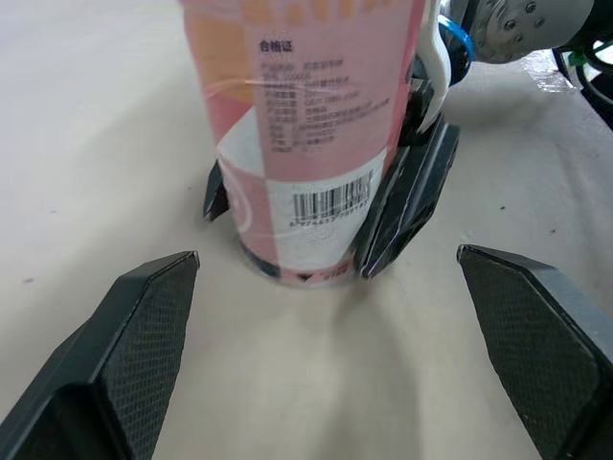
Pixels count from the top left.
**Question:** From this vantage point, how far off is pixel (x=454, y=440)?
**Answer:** About 10.2 cm from the camera.

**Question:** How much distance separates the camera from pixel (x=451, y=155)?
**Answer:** Roughly 13.9 cm from the viewpoint.

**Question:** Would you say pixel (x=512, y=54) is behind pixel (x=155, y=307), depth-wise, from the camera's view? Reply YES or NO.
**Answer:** YES

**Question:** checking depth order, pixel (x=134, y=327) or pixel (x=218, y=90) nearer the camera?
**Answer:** I'd say pixel (x=134, y=327).

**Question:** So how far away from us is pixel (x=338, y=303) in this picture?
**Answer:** Depth: 13.6 cm.

